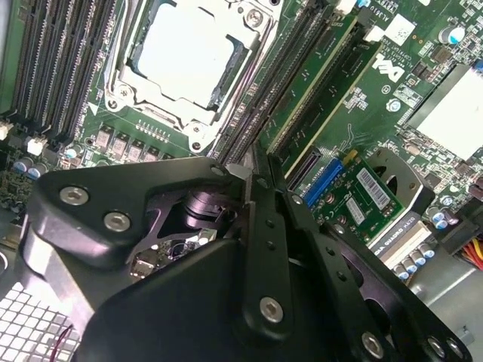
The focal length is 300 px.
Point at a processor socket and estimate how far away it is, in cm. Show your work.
Location: (193, 53)
Edges: (133, 25), (249, 82)
Size in pixels = sqrt((249 - 133)^2 + (82 - 25)^2) = 129 px
Real size: about 6.8 cm
Depth = focal length * real size / size in pixels = 300 * 6.8 / 129 = 15.8 cm
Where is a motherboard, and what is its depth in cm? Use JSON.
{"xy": [111, 82], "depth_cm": 16.9}
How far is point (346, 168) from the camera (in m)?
0.185
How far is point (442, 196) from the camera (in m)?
0.213
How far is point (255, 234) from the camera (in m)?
0.086
